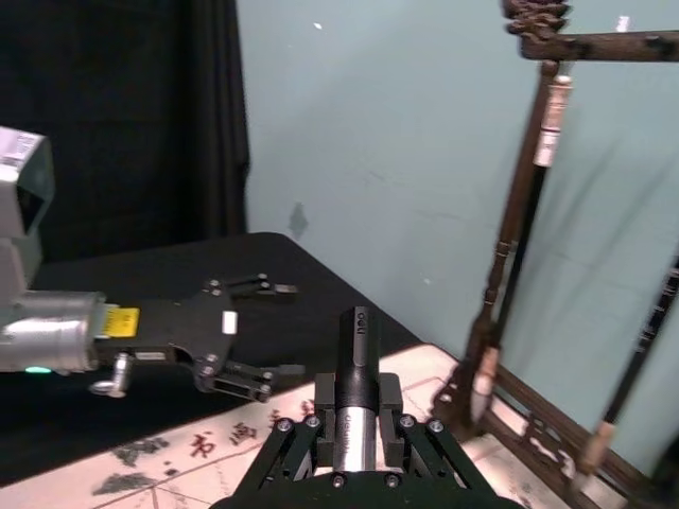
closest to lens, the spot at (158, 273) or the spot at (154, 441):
the spot at (154, 441)
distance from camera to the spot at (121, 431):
37 cm
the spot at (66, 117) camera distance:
69 cm
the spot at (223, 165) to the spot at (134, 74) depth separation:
11 cm
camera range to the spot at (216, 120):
81 cm
